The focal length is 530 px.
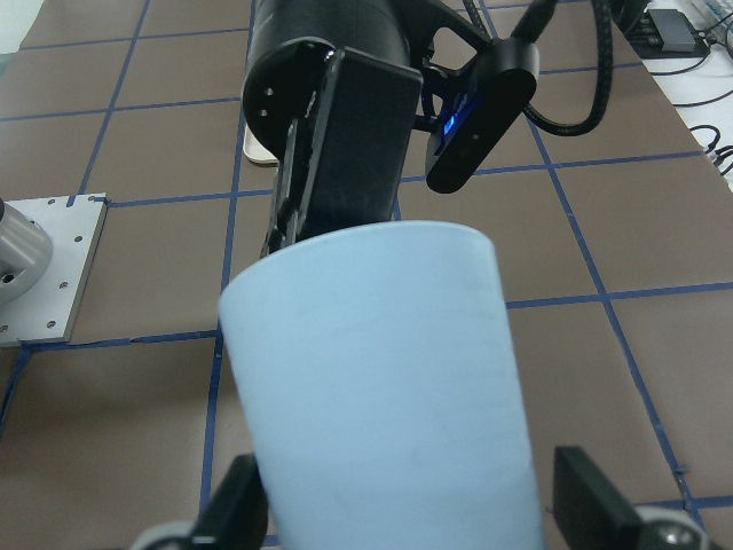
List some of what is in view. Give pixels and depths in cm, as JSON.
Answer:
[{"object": "cup", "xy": [379, 400], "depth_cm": 11.9}]

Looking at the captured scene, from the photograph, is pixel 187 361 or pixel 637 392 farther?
pixel 187 361

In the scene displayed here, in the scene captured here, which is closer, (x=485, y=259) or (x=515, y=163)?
(x=485, y=259)

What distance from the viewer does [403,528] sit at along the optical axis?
11.7 cm

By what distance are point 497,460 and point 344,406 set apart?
0.125 feet

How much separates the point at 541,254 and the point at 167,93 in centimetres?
71.4

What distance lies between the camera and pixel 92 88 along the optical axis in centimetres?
98.6

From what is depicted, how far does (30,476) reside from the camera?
56.4 cm

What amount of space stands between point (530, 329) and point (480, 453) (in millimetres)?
546

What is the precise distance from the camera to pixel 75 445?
0.583 metres

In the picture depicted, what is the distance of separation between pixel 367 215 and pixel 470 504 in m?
0.086

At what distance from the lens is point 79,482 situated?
55.9 cm

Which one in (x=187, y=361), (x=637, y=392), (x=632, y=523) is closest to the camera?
(x=632, y=523)

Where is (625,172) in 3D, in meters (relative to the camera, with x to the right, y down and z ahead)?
(0.381, -0.153, 0.790)

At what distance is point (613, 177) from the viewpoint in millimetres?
786

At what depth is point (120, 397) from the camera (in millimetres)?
615

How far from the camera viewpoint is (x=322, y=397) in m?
0.122

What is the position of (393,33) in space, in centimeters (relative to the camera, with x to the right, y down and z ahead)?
(1.0, -9.9, 21.8)
